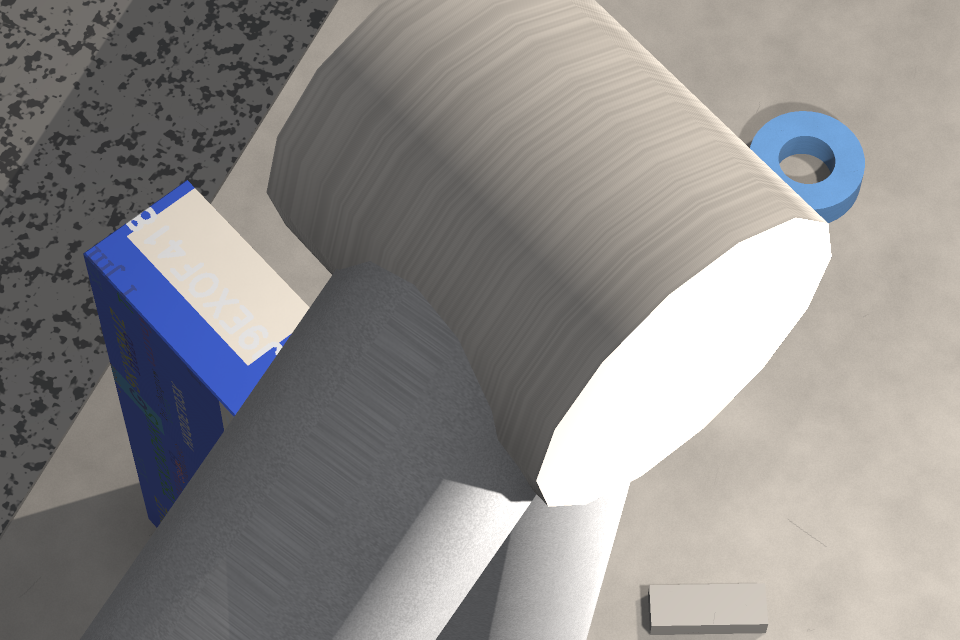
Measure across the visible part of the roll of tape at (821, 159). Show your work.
Real size ≈ 6.5 cm
Endpoints: (777, 117), (857, 194)
Apparent size = √((857 − 777)² + (194 − 117)²) = 111 px
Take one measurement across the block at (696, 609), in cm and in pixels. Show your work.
Real size ≈ 6.0 cm
Endpoints: (649, 610), (766, 608)
Apparent size = √((766 − 649)² + (610 − 608)²) = 117 px
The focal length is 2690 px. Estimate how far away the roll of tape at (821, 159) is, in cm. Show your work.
Depth = focal length × real size ÷ apparent size = 2690 × 6.5 ÷ 111 = 157.5 cm
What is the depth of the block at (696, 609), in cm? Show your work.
Depth = focal length × real size ÷ apparent size = 2690 × 6.0 ÷ 117 = 137.9 cm
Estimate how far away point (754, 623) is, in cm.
138.6
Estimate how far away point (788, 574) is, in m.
1.413
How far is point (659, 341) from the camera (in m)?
0.692
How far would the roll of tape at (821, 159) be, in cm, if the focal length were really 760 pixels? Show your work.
Depth = focal length × real size ÷ apparent size = 760 × 6.5 ÷ 111 = 44.5 cm
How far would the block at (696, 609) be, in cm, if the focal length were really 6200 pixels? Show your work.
Depth = focal length × real size ÷ apparent size = 6200 × 6.0 ÷ 117 = 317.9 cm
